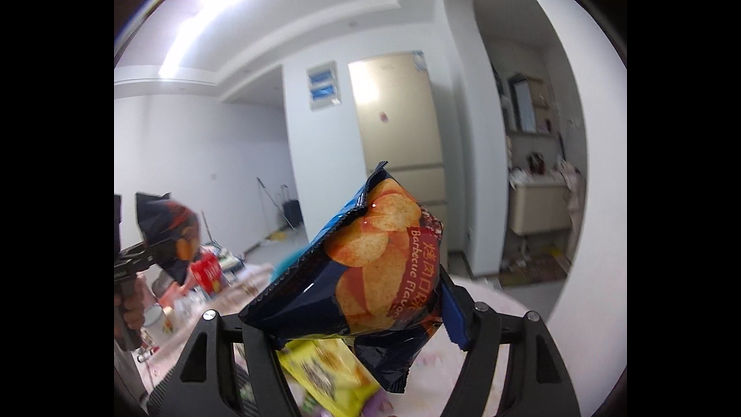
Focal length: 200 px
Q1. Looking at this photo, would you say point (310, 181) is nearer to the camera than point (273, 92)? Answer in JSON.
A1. {"estimate": true}

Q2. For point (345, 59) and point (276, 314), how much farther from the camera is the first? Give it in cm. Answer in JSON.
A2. {"estimate_cm": 143.2}

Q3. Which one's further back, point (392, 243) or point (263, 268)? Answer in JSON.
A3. {"estimate": "point (263, 268)"}

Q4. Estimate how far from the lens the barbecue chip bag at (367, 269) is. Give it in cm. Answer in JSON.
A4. {"estimate_cm": 7.9}

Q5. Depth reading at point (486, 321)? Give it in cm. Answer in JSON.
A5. {"estimate_cm": 6.2}

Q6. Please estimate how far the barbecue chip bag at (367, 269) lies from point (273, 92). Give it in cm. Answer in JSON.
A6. {"estimate_cm": 342.2}

